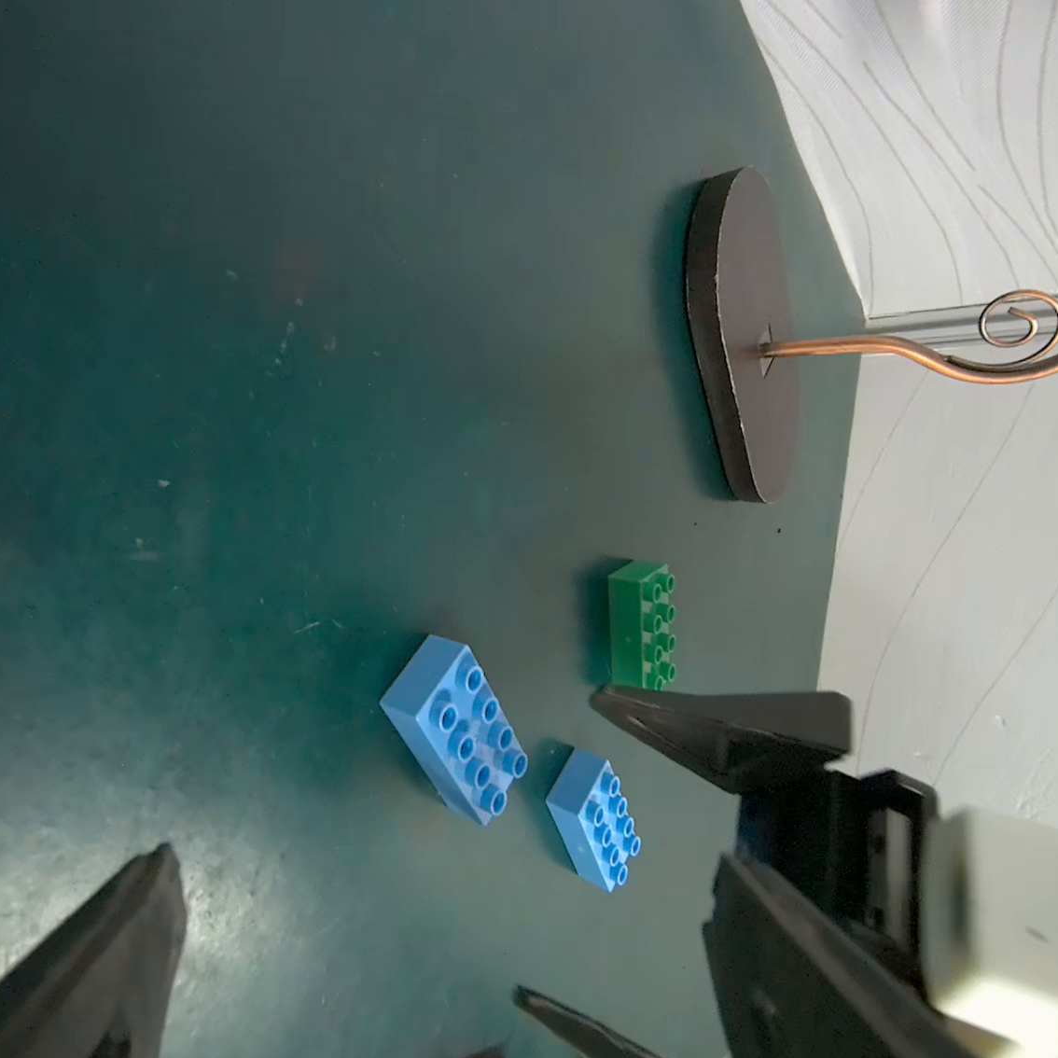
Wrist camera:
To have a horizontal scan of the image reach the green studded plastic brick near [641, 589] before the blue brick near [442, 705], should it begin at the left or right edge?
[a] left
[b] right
[b] right

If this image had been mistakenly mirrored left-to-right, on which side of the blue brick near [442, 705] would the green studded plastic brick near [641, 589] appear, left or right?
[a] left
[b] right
[a] left

